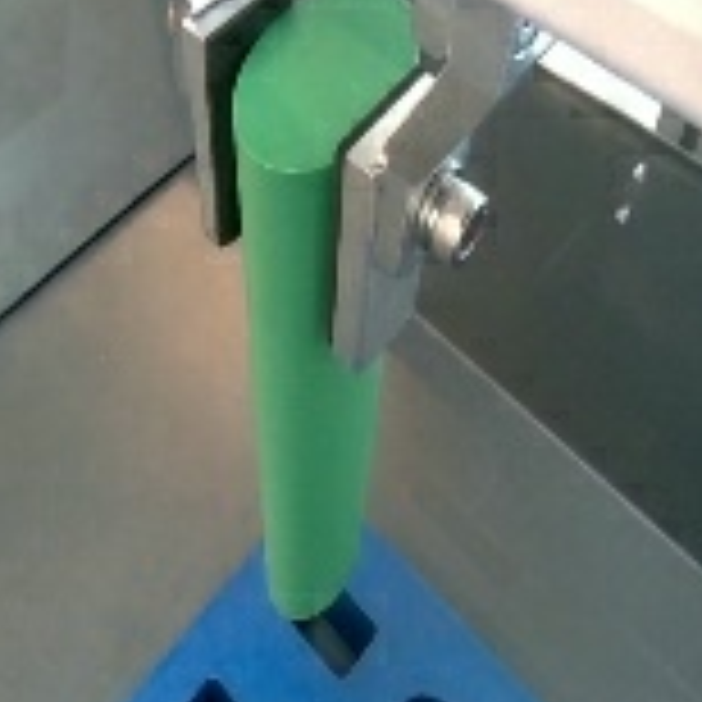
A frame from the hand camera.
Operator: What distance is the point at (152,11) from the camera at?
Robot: approx. 0.560 metres
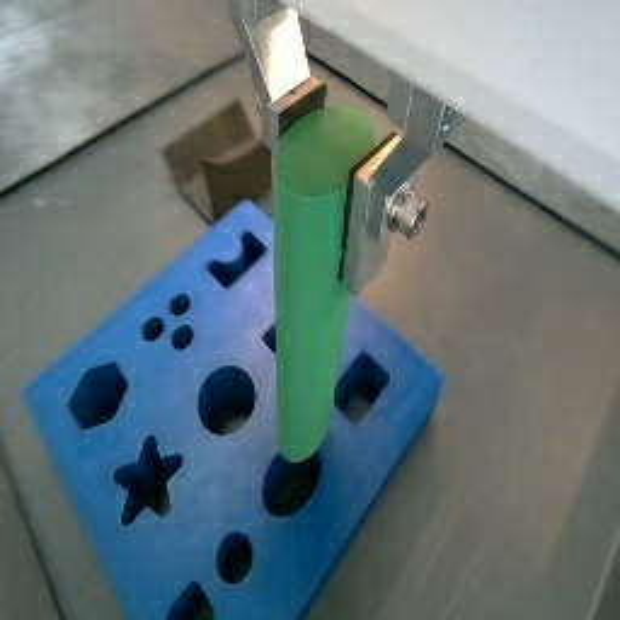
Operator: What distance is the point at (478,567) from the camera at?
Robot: approx. 0.269 metres
